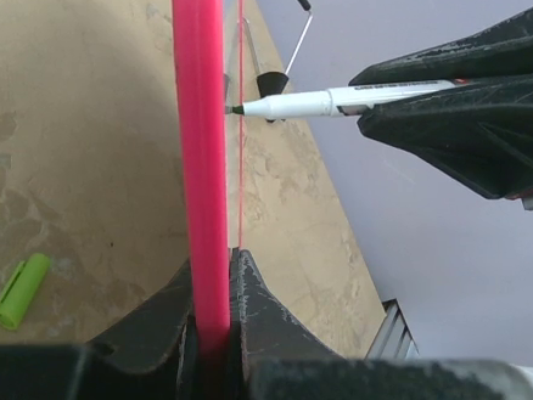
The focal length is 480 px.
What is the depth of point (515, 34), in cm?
16.0
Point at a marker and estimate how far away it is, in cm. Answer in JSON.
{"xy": [352, 100], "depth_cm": 15.7}
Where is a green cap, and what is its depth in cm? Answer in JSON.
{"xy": [11, 306], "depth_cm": 23.4}
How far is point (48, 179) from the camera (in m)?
0.291
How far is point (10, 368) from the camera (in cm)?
4.0
